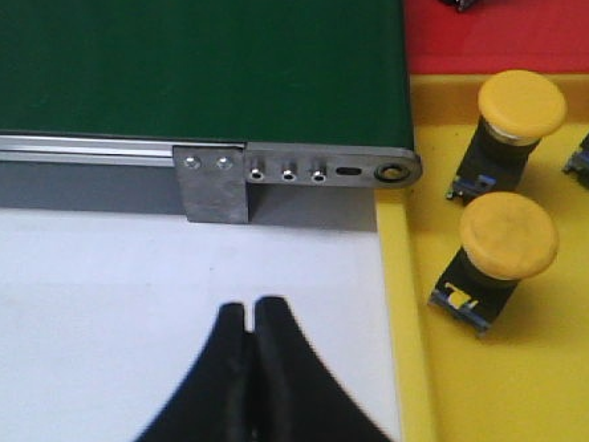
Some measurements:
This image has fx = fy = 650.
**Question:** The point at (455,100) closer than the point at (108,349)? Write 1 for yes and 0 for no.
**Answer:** 0

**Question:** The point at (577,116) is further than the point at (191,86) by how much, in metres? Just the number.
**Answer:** 0.076

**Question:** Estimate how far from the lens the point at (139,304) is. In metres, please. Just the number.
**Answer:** 0.333

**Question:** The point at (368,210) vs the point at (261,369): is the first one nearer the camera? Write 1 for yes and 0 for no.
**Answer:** 0

